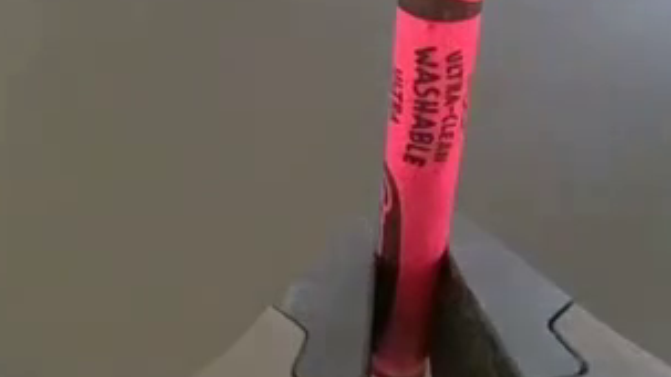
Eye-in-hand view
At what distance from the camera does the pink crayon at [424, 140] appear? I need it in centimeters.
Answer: 8.2 centimeters
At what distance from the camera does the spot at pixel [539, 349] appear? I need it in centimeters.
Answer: 6.7 centimeters
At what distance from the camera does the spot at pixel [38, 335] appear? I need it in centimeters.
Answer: 19.0 centimeters
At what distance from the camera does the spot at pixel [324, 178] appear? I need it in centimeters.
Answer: 22.6 centimeters
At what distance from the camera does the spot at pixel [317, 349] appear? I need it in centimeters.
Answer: 6.7 centimeters
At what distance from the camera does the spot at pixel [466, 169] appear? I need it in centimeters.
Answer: 23.4 centimeters
